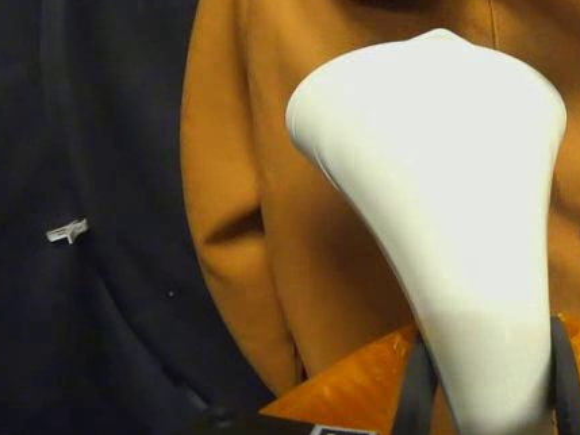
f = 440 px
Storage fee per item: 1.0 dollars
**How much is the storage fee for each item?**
The storage fee is 1.0 dollars per item.

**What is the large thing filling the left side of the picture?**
Dark navy cloth

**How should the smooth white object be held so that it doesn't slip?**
Firmly, by its narrow end

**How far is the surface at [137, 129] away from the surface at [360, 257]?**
28.4 in.

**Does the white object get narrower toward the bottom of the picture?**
Yes, it gets narrower toward the bottom.

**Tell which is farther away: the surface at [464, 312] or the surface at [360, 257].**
The surface at [360, 257].

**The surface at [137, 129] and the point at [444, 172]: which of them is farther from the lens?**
The surface at [137, 129].

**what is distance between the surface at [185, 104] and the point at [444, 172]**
6.6 in.

